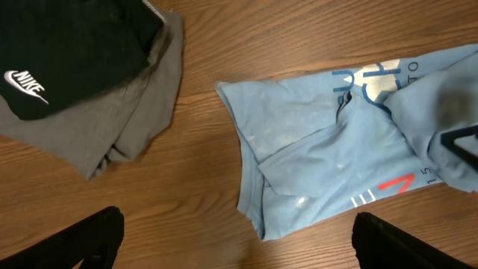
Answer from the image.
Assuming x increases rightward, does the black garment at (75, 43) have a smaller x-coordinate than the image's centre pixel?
Yes.
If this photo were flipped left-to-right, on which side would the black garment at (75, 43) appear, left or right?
Right.
